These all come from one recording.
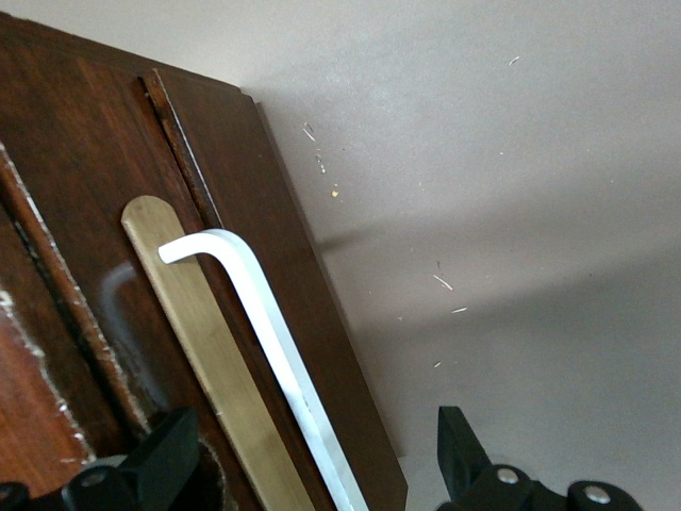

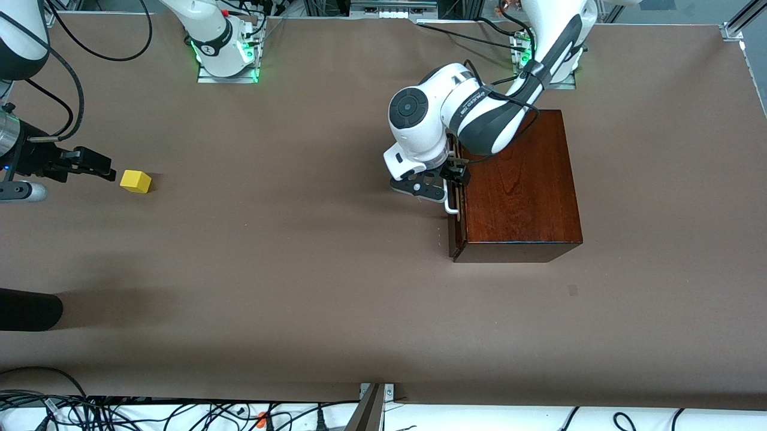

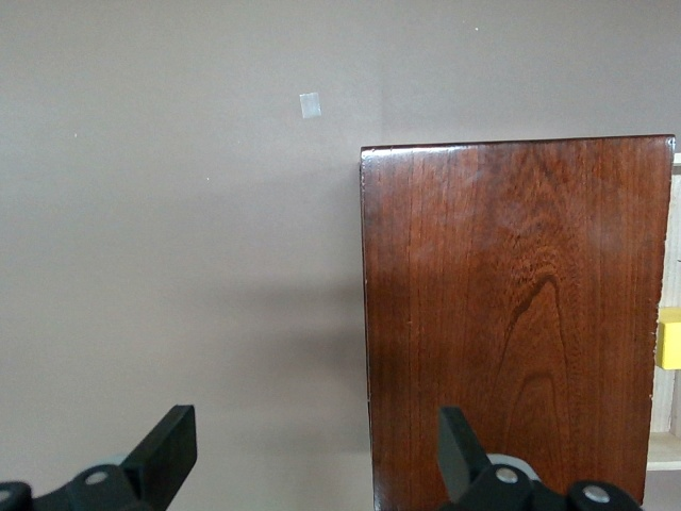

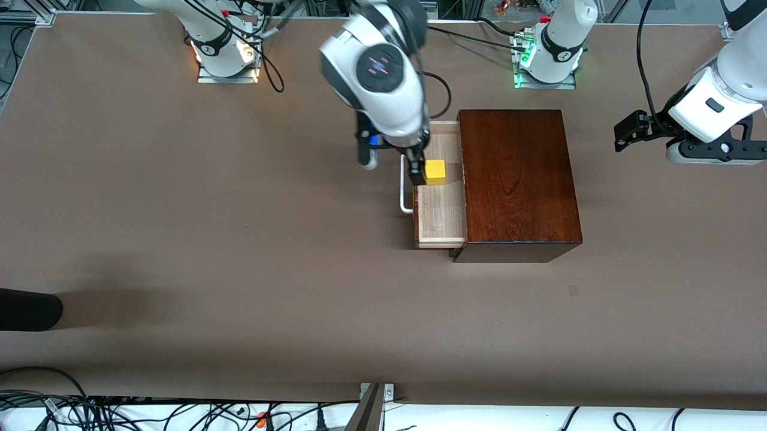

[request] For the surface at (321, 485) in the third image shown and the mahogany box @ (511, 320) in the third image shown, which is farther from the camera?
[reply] surface at (321, 485) in the third image shown
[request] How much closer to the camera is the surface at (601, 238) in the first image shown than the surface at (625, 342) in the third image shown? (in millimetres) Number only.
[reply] 98
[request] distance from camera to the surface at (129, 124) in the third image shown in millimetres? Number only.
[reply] 536
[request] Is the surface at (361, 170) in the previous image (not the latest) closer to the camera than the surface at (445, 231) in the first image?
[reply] No
